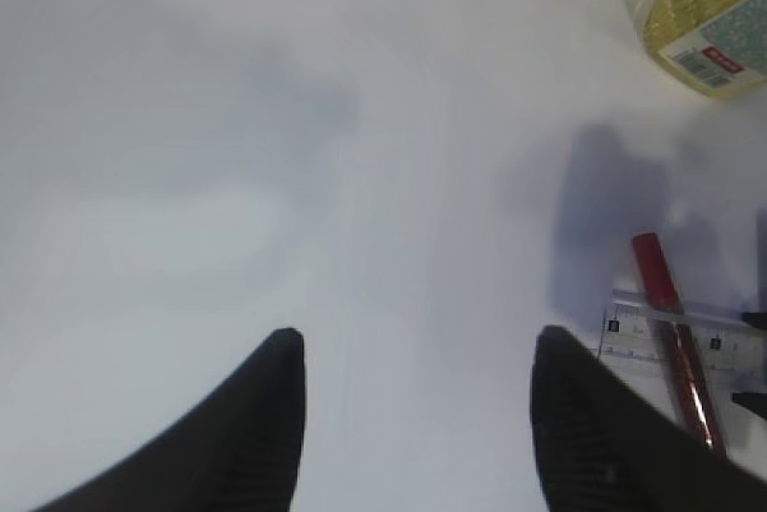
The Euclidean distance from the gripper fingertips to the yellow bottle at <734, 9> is 8 inches.
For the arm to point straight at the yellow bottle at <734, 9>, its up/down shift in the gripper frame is 2 inches up.
